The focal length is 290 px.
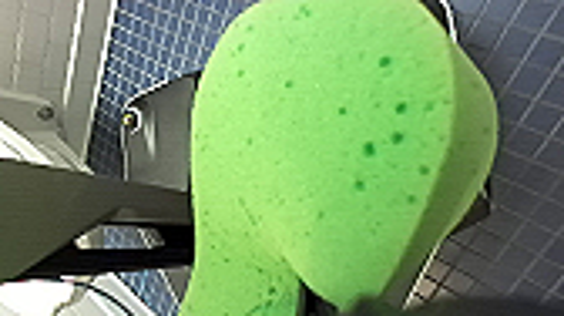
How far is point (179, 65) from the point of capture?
88.8 centimetres

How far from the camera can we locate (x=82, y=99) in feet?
3.404

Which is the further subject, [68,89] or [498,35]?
[68,89]

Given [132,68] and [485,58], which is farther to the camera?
[132,68]

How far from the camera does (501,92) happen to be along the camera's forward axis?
1.852ft

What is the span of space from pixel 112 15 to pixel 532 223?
4.224 feet

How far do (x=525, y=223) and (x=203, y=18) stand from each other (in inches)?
36.01

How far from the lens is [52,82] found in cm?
95.6

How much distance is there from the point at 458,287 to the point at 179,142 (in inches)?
26.91

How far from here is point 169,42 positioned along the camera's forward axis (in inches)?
35.12

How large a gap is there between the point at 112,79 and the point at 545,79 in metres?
1.183

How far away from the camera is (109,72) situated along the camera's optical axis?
1028 millimetres

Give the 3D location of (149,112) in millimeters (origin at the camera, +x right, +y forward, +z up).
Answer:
(-258, 607, 99)

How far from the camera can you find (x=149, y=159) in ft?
2.027

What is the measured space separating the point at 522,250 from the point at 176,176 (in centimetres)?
71.5

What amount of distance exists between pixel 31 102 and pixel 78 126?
18.1cm

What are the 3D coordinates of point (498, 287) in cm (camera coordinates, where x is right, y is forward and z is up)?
(47.7, 61.8, -26.9)

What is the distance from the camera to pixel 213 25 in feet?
2.686

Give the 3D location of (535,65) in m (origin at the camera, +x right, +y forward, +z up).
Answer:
(0.483, 0.537, 0.176)

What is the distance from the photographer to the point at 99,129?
109.2 cm

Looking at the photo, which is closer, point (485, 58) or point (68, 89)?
point (485, 58)
